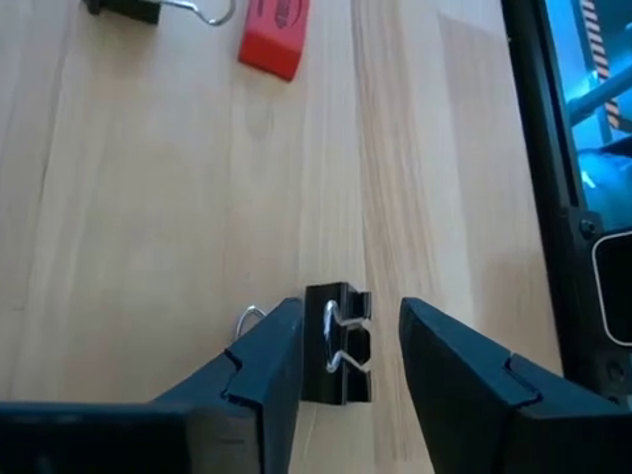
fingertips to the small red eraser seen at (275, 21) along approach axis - 6.4 cm.
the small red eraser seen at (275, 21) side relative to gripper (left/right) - Left.
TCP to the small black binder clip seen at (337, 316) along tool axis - 0.9 cm.
